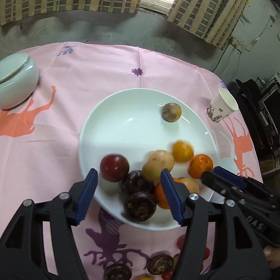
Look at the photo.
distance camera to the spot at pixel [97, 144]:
20.0 centimeters
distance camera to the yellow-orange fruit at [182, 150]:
22.1 centimeters
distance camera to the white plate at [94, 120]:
20.1 centimeters
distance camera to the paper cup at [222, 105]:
26.8 centimeters
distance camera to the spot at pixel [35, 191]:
14.2 centimeters
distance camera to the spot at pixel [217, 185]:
12.5 centimeters
